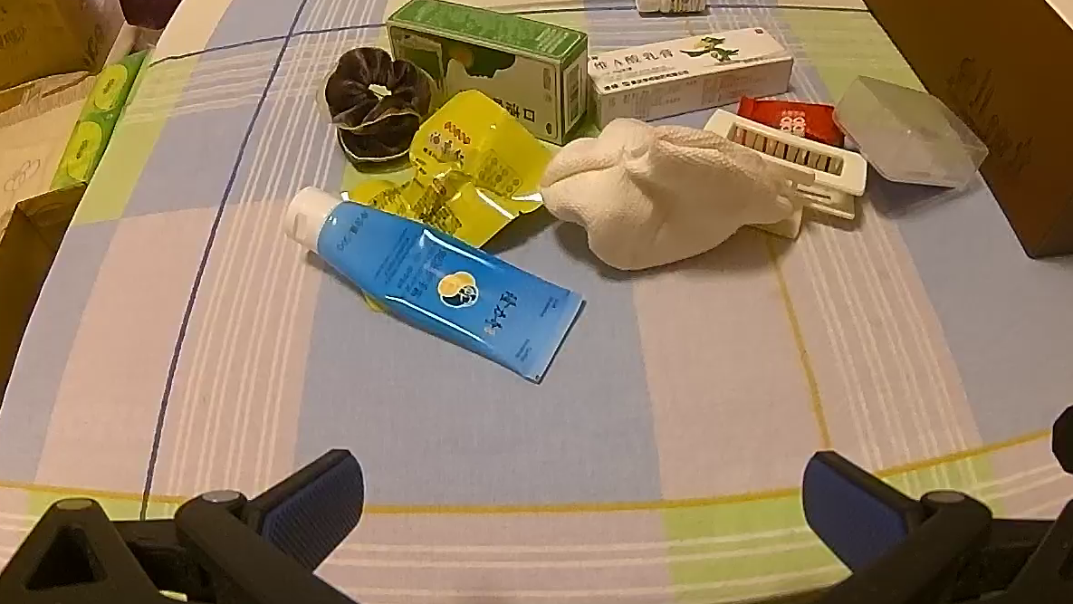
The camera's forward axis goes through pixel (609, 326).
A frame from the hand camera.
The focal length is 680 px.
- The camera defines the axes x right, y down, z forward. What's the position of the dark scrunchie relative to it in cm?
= (-11.0, -10.1, 33.6)
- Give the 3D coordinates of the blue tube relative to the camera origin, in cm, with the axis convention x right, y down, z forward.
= (-6.0, -0.5, 28.7)
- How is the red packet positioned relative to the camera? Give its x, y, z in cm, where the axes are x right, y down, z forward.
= (10.9, -9.2, 34.0)
